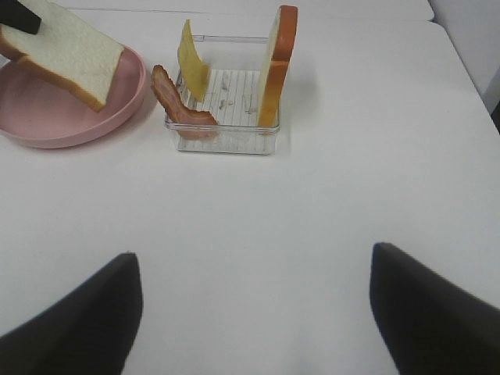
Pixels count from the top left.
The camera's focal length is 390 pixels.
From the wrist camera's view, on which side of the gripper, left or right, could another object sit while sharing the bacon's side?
Left.
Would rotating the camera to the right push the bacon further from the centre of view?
Yes.
